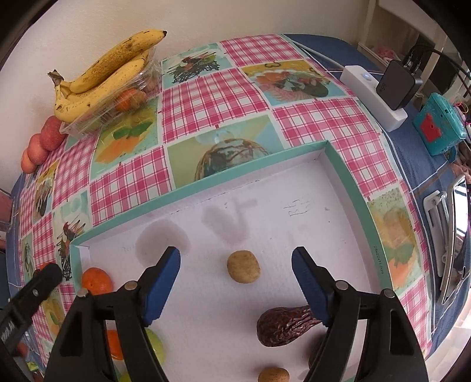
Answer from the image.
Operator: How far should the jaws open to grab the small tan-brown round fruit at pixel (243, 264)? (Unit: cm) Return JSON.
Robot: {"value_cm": 2.3}
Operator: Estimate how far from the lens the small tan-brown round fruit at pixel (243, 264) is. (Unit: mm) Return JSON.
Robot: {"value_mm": 123}
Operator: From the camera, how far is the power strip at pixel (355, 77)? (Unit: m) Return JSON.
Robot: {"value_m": 0.167}
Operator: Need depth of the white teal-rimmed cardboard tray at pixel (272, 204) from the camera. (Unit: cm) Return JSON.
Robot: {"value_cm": 15.4}
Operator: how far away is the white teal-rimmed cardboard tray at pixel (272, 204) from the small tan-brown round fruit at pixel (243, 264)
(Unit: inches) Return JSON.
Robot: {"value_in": 2.3}
